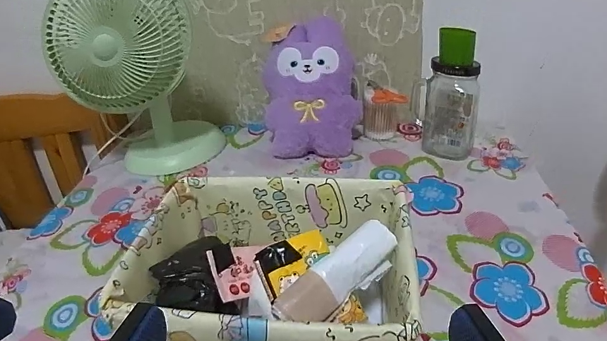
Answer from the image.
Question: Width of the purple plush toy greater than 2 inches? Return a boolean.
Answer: True

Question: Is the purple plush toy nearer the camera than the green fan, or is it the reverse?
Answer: The green fan.

